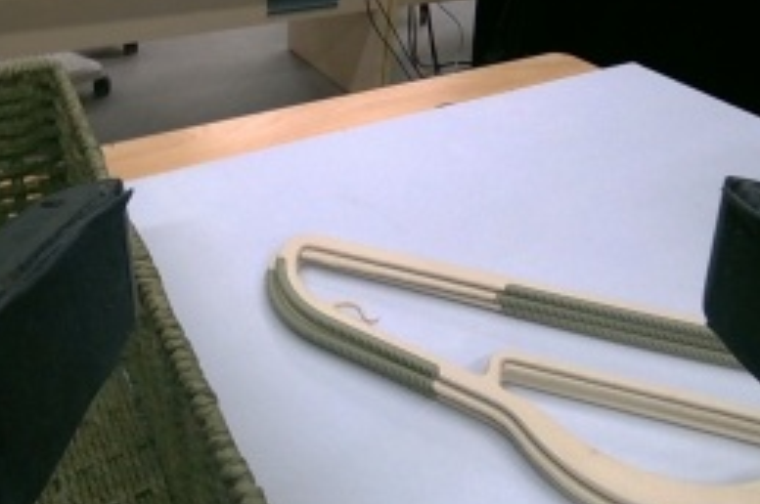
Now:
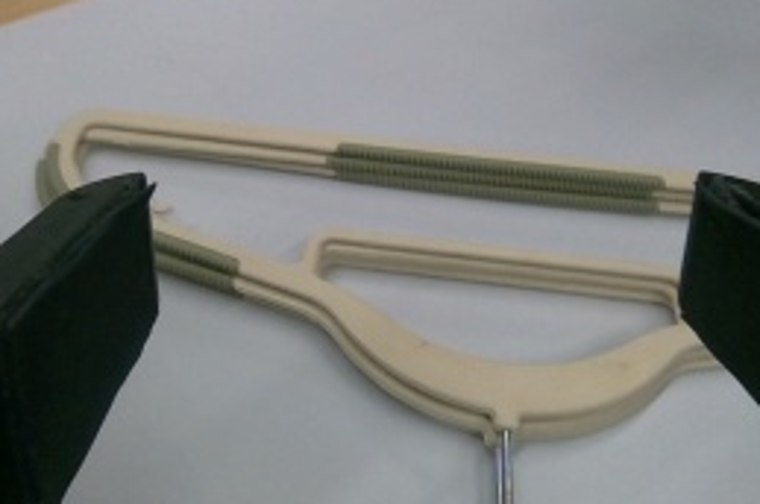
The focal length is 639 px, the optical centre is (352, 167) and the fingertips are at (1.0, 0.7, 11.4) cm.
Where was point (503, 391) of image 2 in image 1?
[665, 499]
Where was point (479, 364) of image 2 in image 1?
[643, 475]
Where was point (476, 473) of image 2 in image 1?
out of view
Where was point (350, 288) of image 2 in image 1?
[527, 401]
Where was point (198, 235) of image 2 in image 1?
[402, 343]
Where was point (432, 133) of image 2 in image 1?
[580, 285]
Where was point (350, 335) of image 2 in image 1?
[533, 437]
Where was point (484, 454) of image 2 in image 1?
out of view
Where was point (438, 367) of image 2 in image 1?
[609, 472]
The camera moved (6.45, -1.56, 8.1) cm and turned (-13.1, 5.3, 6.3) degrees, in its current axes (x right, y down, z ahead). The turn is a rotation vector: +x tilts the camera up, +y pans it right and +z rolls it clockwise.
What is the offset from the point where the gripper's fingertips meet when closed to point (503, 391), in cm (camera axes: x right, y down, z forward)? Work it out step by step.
Match in image 1: (665, 499)
Lens distortion: small
With the camera's turn undone = (665, 499) rotated by (13.1, -5.3, -6.3) degrees = (597, 294)
Disparity in y = 294 − 391 = -97 px
Pixels from centre = 294 − 167 = 127 px
Depth = (focal length × move down − pixels from centre × move ahead) ÷ disparity = (639 × (-1.56) − 127 × 8.1) ÷ (-97) = (-996.84 − 1028.7) ÷ (-97) = -2025.54 ÷ (-97) = 20.9 cm
Right of the camera = (x − centre x) × depth ÷ focal length = (503 − 352) × 20.9 ÷ 639 = 4.9 cm
Down from the camera = (y − centre y) × depth ÷ focal length = (391 − 167) × 20.9 ÷ 639 = 7.3 cm
Offset = (right, down, depth) − fingertips = (4.9, 7.3, 20.9) − (1.0, 0.7, 11.4) = (3.9, 6.6, 9.5) cm
Between the fingers? no
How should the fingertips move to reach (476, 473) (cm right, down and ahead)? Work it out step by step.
Match in image 1: out of view, so can't triangulate
Depth ≈ 20.9 cm
Right of the camera = (x − centre x) × depth ÷ focal length = (476 − 352) × 20.9 ÷ 639 = 4.1 cm
Down from the camera = (y − centre y) × depth ÷ focal length = (473 − 167) × 20.9 ÷ 639 = 10.0 cm
Offset = (right, down, depth) − fingertips = (4.1, 10.0, 20.9) − (1.0, 0.7, 11.4) = (3.1, 9.3, 9.5) cm
Between the fingers? no
